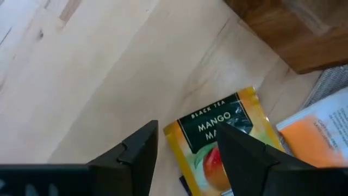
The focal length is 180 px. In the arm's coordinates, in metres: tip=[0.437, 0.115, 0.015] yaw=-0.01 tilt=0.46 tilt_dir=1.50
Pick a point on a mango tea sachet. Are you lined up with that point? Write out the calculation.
Mango tea sachet: at (199, 138)
Going straight down, the gripper lands at: (191, 130)
Gap right in the picture ≈ 0.005 m
Gap up in the picture ≈ -0.006 m
Picture right, in the arm's axes = (cos(yaw), sin(yaw)) = (cos(-0.01), sin(-0.01)) = (1.000, -0.010)
Picture up, in the arm's axes = (-sin(yaw), cos(yaw)) = (0.010, 1.000)
Move = gap right × picture right + gap up × picture up = 0.005 × (1.000, -0.010) + (-0.006) × (0.010, 1.000) = (0.005, -0.006) m
Goal = tip + move = (0.437, 0.115) + (0.005, -0.006) = (0.442, 0.109) m
Distance to move = √(0.005² + (-0.006)²) = 0.008 m
Lined up (within 0.02 m)? 0.008 < 0.02, so yes
